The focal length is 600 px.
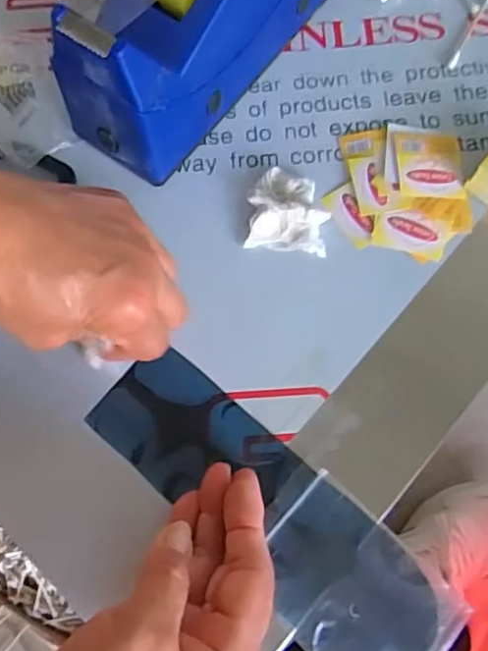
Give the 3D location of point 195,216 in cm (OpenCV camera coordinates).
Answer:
(-2.9, -6.6, 35.7)

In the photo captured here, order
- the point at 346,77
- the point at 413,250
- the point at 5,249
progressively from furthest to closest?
the point at 346,77 > the point at 413,250 > the point at 5,249

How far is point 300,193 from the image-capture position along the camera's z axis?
1.140ft

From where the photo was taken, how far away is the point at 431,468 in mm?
765

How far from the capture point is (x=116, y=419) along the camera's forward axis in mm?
317

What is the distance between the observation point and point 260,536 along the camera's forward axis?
264 millimetres

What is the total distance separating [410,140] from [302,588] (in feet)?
0.847

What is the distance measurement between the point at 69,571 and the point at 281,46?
1.085 feet

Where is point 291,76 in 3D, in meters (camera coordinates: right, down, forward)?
(0.030, -0.161, 0.383)

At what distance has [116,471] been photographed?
30.8 centimetres

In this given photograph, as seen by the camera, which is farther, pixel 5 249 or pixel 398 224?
pixel 398 224

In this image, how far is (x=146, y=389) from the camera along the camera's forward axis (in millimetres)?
321

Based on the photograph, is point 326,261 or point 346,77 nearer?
point 326,261

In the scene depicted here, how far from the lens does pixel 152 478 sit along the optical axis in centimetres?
30.6

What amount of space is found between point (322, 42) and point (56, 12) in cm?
18.6

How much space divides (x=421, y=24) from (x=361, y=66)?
0.053 meters

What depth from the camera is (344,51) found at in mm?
390

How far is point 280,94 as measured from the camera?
379 millimetres

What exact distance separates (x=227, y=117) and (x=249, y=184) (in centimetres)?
5.2

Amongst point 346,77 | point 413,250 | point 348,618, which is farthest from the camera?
point 346,77

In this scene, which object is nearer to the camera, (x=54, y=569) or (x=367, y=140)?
(x=54, y=569)

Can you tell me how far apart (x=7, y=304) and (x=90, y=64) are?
13.2cm

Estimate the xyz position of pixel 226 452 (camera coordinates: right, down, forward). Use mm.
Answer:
(-9, 65, 311)
